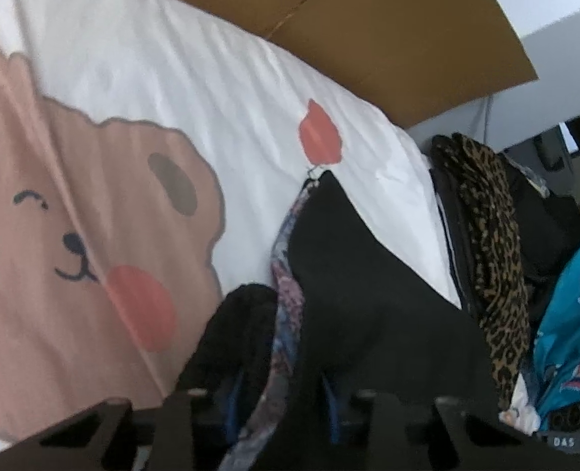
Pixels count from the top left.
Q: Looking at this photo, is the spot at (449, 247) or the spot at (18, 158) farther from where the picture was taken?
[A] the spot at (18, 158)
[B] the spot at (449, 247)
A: B
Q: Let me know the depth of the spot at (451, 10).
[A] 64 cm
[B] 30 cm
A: B
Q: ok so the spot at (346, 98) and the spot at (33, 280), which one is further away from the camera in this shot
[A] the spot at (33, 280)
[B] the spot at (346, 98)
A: B
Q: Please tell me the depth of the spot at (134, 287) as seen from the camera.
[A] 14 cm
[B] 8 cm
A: A
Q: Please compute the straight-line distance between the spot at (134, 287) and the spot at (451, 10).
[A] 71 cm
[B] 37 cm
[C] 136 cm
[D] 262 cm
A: B
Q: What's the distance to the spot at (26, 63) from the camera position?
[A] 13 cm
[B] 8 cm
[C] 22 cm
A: A
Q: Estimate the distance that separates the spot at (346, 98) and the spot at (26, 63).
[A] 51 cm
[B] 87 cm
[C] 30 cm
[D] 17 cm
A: C
